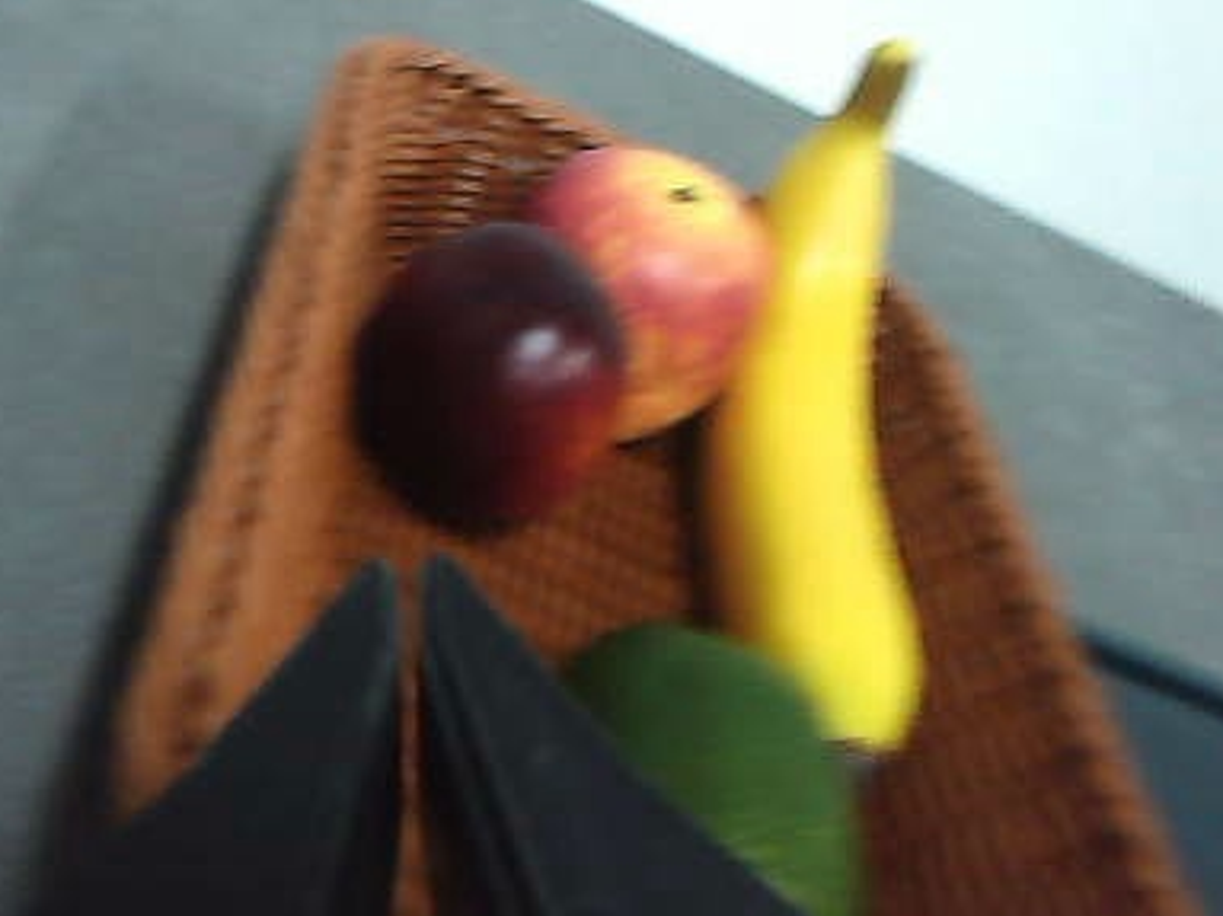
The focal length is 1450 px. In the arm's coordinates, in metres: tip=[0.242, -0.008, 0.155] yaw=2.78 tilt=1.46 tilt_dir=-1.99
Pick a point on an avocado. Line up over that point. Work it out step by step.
Avocado: pixel (748, 761)
Where the gripper would land: below the picture
Error right in the picture ≈ 0.092 m
Error up in the picture ≈ 0.078 m
Picture right, in the arm's axes = (cos(yaw), sin(yaw)) = (cos(2.78), sin(2.78)) = (-0.935, 0.354)
Picture up, in the arm's axes = (-sin(yaw), cos(yaw)) = (-0.354, -0.935)
Move = error right × picture right + error up × picture up = 0.092 × (-0.935, 0.354) + 0.078 × (-0.354, -0.935) = (-0.114, -0.040) m
Goal = tip + move = (0.242, -0.008) + (-0.114, -0.040) = (0.128, -0.048) m
Length of the move = √((-0.114)² + (-0.040)²) = 0.121 m
Already lined up (within 0.02 m)? 0.121 ≥ 0.02, so no
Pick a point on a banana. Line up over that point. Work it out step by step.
Banana: pixel (815, 413)
Where the gripper would land: below the picture
Error right in the picture ≈ 0.144 m
Error up in the picture ≈ 0.210 m
Picture right, in the arm's axes = (cos(yaw), sin(yaw)) = (cos(2.78), sin(2.78)) = (-0.935, 0.354)
Picture up, in the arm's axes = (-sin(yaw), cos(yaw)) = (-0.354, -0.935)
Move = error right × picture right + error up × picture up = 0.144 × (-0.935, 0.354) + 0.210 × (-0.354, -0.935) = (-0.209, -0.145) m
Goal = tip + move = (0.242, -0.008) + (-0.209, -0.145) = (0.033, -0.153) m
Length of the move = √((-0.209)² + (-0.145)²) = 0.254 m
Already lined up (within 0.02 m)? 0.254 ≥ 0.02, so no
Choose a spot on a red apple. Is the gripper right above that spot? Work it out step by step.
Red apple: pixel (662, 279)
Where the gripper would land: below the picture
Error right in the picture ≈ 0.092 m
Error up in the picture ≈ 0.215 m
Picture right, in the arm's axes = (cos(yaw), sin(yaw)) = (cos(2.78), sin(2.78)) = (-0.935, 0.354)
Picture up, in the arm's axes = (-sin(yaw), cos(yaw)) = (-0.354, -0.935)
Move = error right × picture right + error up × picture up = 0.092 × (-0.935, 0.354) + 0.215 × (-0.354, -0.935) = (-0.162, -0.168) m
Goal = tip + move = (0.242, -0.008) + (-0.162, -0.168) = (0.080, -0.176) m
Length of the move = √((-0.162)² + (-0.168)²) = 0.233 m
Lined up (within 0.02 m)? 0.233 ≥ 0.02, so no
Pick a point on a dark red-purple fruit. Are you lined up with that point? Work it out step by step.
Dark red-purple fruit: pixel (486, 371)
Where the gripper would land: below the picture
Error right in the picture ≈ 0.049 m
Error up in the picture ≈ 0.166 m
Picture right, in the arm's axes = (cos(yaw), sin(yaw)) = (cos(2.78), sin(2.78)) = (-0.935, 0.354)
Picture up, in the arm's axes = (-sin(yaw), cos(yaw)) = (-0.354, -0.935)
Move = error right × picture right + error up × picture up = 0.049 × (-0.935, 0.354) + 0.166 × (-0.354, -0.935) = (-0.105, -0.138) m
Goal = tip + move = (0.242, -0.008) + (-0.105, -0.138) = (0.137, -0.146) m
Length of the move = √((-0.105)² + (-0.138)²) = 0.173 m
Lined up (within 0.02 m)? 0.173 ≥ 0.02, so no
